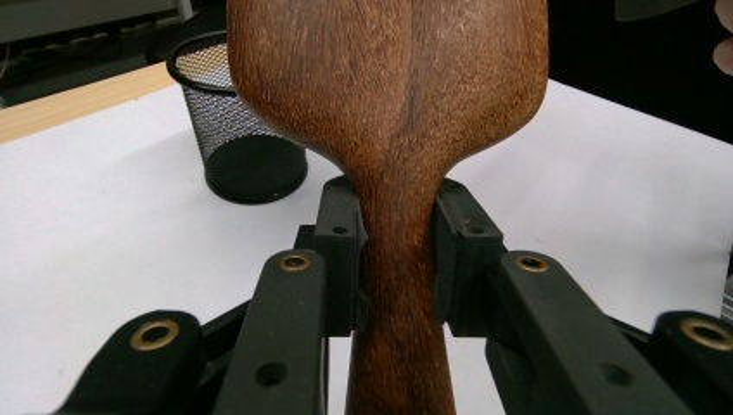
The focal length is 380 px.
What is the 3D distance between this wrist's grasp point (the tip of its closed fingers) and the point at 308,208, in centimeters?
18.5

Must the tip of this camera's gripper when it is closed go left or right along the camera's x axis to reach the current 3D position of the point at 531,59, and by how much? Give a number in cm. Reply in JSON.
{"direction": "right", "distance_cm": 2.7}

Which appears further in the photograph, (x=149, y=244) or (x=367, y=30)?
(x=149, y=244)

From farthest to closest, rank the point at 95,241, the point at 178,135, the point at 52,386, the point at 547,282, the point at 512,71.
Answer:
the point at 178,135 > the point at 95,241 > the point at 52,386 > the point at 512,71 > the point at 547,282

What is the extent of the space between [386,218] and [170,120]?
343 millimetres

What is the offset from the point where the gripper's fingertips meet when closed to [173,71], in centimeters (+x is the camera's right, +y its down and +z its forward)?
(-12.7, -9.0, 11.4)

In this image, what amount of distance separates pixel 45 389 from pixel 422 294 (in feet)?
0.706

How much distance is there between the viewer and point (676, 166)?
374mm

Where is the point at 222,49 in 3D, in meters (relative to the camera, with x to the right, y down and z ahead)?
(-0.105, -0.115, 0.272)

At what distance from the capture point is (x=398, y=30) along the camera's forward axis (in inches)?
3.08

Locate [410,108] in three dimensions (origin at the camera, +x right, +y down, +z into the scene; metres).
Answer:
(0.009, -0.021, 0.079)

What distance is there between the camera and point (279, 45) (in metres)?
0.077

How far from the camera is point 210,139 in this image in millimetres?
255

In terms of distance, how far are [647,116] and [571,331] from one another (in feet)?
1.662

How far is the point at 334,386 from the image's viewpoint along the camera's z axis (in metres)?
0.200

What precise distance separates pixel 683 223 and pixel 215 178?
386 mm

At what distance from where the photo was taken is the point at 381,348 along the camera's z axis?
81 mm

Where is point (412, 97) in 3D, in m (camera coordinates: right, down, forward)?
(0.010, -0.023, 0.079)

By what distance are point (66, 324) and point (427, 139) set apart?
238 millimetres

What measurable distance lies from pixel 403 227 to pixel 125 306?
0.700 ft

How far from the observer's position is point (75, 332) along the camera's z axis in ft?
0.682

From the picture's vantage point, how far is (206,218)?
0.273 m

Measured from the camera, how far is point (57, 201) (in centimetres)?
27.1

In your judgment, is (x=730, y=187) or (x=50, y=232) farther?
(x=730, y=187)

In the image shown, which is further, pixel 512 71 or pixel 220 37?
pixel 220 37

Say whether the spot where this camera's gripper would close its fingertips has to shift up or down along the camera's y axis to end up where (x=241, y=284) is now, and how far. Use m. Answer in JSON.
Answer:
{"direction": "down", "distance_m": 0.041}

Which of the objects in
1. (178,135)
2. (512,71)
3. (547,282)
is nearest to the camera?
(547,282)
